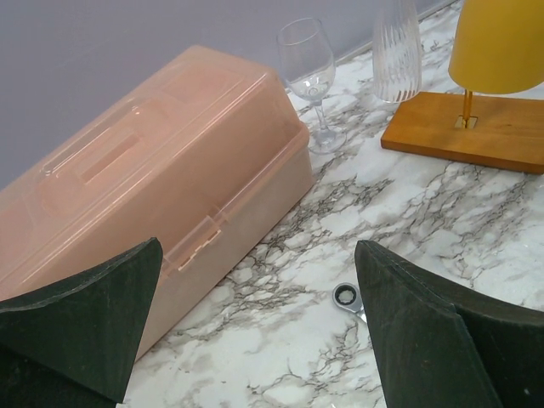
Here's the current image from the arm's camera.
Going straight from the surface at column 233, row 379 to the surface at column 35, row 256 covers 25.4 cm.
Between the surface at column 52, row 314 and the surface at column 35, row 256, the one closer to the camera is the surface at column 52, row 314.
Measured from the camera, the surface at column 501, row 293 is 35.9 cm away.
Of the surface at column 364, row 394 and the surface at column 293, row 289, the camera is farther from the surface at column 293, row 289.
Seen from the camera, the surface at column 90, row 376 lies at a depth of 9.1 cm.
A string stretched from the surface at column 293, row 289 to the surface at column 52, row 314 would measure 38.2 cm.
